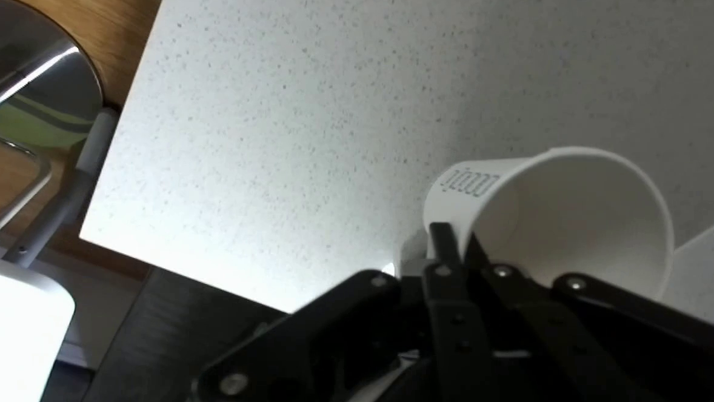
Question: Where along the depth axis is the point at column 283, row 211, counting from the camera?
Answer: The camera is 50.8cm from the point at column 283, row 211.

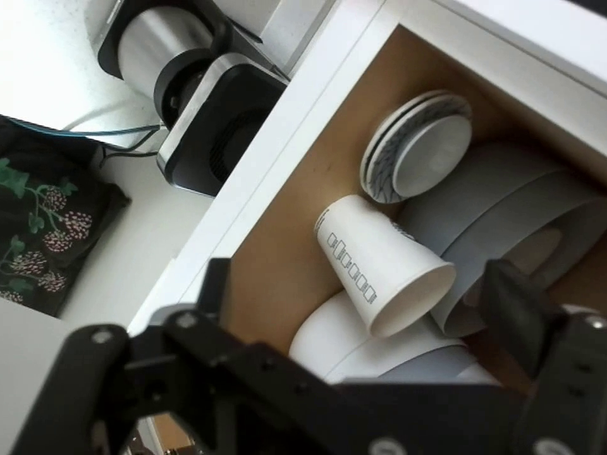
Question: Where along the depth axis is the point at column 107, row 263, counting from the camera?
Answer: The camera is 114.1cm from the point at column 107, row 263.

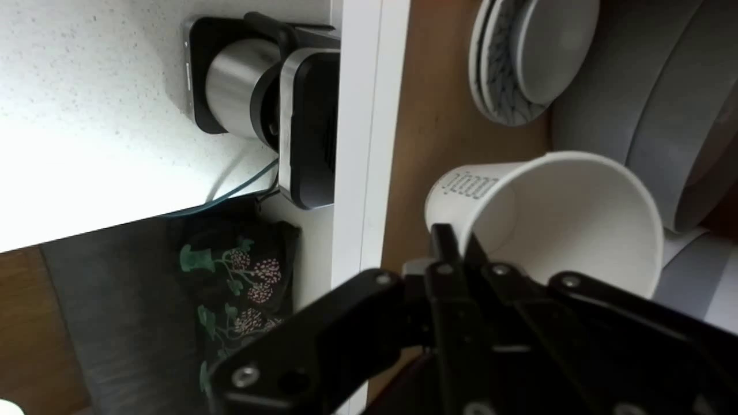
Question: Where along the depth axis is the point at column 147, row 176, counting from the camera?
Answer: The camera is 67.8cm from the point at column 147, row 176.

